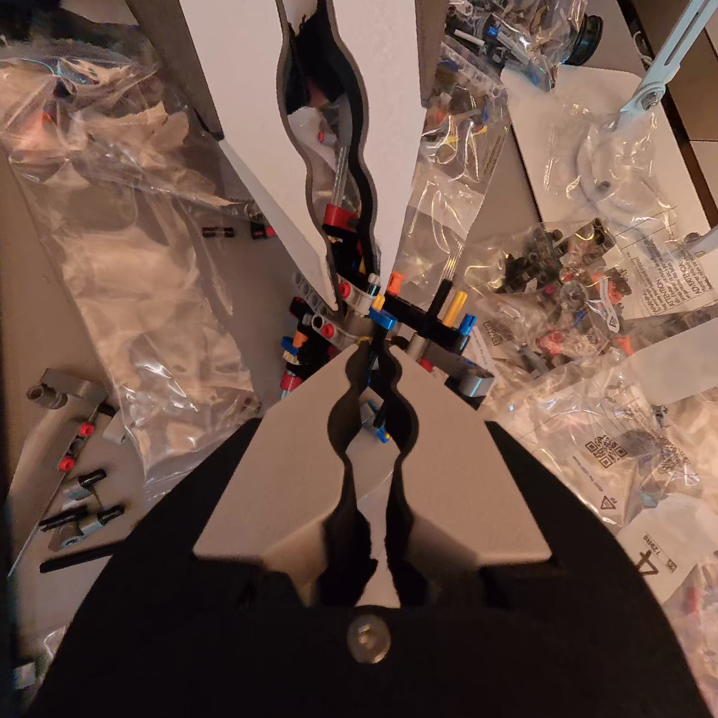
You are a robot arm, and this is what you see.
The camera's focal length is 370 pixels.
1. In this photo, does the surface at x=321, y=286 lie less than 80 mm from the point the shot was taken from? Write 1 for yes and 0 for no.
0
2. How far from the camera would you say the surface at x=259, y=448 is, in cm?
8.5 cm
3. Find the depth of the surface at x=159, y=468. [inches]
6.9 in
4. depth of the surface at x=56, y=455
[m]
0.166 m
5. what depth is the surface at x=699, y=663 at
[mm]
182 mm
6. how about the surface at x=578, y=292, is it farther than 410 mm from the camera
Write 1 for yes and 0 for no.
0
